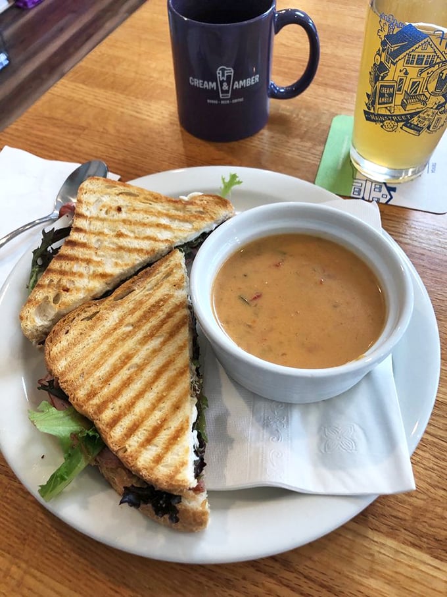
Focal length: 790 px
Q: In the real world, how wide is the white ceramic soup cup, in centimeters? Return JSON.
A: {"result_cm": 11.6}
Q: Please report the distance between the lens and the white napkin under plate @ (307, 430). (Unit: centimeters) Return JSON.
A: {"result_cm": 41.2}
Q: i need the depth for the white ceramic soup cup
(Unit: centimeters) Return JSON.
A: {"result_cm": 45.4}
Q: Hey, how wide's the toasted sandwich @ (141, 389), in centimeters? Return JSON.
A: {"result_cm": 9.5}
Q: For my lab report, what is the width of the white napkin under plate @ (307, 430), in centimeters? Return JSON.
A: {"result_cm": 9.9}
